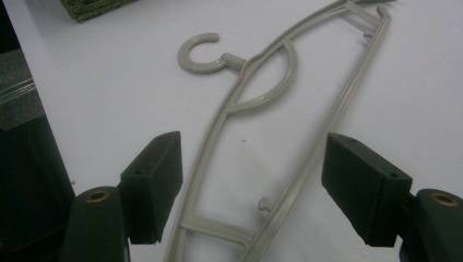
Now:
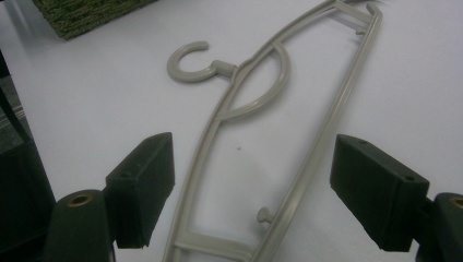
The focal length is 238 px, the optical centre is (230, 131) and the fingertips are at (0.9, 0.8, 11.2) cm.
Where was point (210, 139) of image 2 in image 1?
[217, 130]
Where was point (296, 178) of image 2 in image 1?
[296, 171]
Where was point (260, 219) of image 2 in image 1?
[260, 208]
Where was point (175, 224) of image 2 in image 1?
[181, 207]
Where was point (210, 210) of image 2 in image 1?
[214, 196]
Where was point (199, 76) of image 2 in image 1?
[208, 68]
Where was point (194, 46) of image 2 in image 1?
[205, 37]
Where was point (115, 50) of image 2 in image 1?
[126, 36]
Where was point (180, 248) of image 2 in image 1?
[185, 229]
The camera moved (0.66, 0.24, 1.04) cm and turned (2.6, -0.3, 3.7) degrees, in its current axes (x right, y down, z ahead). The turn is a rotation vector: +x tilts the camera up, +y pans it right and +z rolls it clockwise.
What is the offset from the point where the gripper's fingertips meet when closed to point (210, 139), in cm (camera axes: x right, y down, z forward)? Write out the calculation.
Same point in image 1: (217, 130)
Lens distortion: small
Corrected for the turn = (217, 130) rotated by (-2.6, 0.3, -3.7) degrees = (219, 142)
Parallax in x = 219 - 210 = 9 px, too small to triangulate
Estimated depth ≈ 20.3 cm
Right of the camera = (x - centre x) × depth / focal length = (210 - 230) × 20.3 / 238 = -1.7 cm
Down from the camera = (y - centre y) × depth / focal length = (139 - 131) × 20.3 / 238 = 0.7 cm
Offset = (right, down, depth) - fingertips = (-1.7, 0.7, 20.3) - (0.9, 0.8, 11.2) = (-2.6, -0.1, 9.1) cm
If I closed now, would that point be between the fingertips? no
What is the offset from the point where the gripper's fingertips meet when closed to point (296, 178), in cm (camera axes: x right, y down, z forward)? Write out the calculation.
Same point in image 1: (296, 171)
Lens distortion: small
Corrected for the turn = (296, 171) rotated by (-2.6, 0.3, -3.7) degrees = (301, 178)
Parallax in x = 301 - 296 = 5 px, too small to triangulate
Estimated depth ≈ 17.7 cm
Right of the camera = (x - centre x) × depth / focal length = (296 - 230) × 17.7 / 238 = 4.9 cm
Down from the camera = (y - centre y) × depth / focal length = (178 - 131) × 17.7 / 238 = 3.5 cm
Offset = (right, down, depth) - fingertips = (4.9, 3.5, 17.7) - (0.9, 0.8, 11.2) = (4.0, 2.7, 6.5) cm
If I closed now, would that point be between the fingertips? no
